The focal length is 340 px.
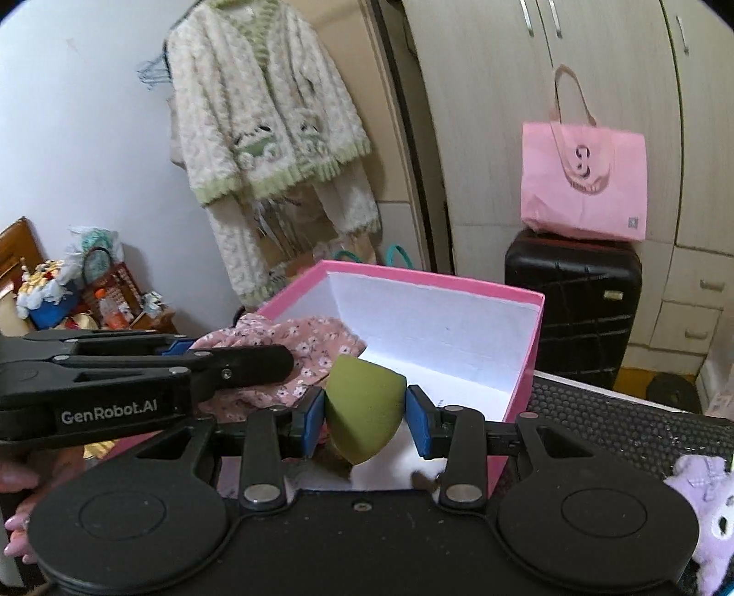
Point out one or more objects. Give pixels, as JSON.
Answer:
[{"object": "open pink box", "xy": [522, 367]}]

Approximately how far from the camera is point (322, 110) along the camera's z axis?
2.890 ft

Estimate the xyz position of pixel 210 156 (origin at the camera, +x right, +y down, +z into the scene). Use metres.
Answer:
(-0.366, -0.395, 0.706)

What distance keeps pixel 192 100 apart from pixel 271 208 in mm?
749

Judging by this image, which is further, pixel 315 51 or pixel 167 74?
pixel 167 74

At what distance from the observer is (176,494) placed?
51 millimetres

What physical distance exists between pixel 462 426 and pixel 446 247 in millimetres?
1206

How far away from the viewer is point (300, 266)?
1.19 m

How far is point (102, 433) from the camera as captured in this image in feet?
0.25

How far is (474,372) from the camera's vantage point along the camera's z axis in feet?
0.94

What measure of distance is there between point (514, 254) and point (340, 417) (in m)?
0.73

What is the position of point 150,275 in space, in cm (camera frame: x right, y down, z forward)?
(-86.5, -17.6, 120.5)

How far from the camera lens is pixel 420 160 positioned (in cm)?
109.0

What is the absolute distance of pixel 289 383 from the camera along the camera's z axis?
6.69 inches

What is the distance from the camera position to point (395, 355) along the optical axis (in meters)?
0.34

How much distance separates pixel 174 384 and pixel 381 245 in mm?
1242

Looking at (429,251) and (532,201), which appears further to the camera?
(429,251)

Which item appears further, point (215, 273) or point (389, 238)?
point (215, 273)
